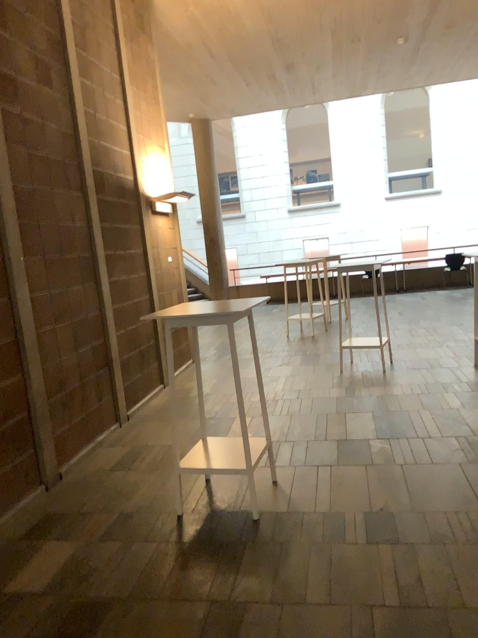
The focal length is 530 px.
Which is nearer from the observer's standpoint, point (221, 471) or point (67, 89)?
point (221, 471)

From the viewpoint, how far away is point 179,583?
242 centimetres

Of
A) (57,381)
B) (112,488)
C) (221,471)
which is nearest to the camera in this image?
(221,471)

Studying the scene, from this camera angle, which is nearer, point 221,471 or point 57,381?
point 221,471

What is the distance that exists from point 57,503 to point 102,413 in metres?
1.21

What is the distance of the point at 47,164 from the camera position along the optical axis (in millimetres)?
3939

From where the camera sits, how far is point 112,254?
4.97 m

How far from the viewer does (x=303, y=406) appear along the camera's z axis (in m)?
4.77

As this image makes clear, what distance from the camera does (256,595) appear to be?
2279mm

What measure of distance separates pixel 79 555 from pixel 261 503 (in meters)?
1.03

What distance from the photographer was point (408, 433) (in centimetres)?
389

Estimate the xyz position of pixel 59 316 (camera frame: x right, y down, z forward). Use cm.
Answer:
(-134, 0, 392)

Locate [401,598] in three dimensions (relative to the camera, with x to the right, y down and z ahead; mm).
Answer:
(665, 1161, 2176)

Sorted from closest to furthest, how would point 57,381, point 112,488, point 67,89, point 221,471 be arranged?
point 221,471, point 112,488, point 57,381, point 67,89

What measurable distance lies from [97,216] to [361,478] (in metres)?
3.12

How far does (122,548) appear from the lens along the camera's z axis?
277cm

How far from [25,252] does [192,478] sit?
184cm

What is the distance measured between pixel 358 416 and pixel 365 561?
1991 millimetres

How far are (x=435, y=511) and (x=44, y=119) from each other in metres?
3.75

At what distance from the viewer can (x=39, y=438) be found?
353 centimetres

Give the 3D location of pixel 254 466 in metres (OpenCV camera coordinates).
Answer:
(0.08, 0.84, 2.96)

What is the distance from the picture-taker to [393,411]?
4.39 m
